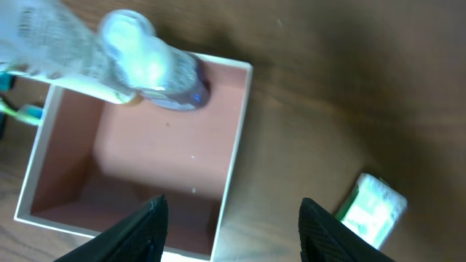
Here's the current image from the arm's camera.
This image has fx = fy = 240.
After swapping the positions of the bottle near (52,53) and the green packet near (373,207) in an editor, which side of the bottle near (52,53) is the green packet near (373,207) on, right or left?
left
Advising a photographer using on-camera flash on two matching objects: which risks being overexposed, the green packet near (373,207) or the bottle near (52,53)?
the bottle
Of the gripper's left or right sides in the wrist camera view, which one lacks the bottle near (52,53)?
right
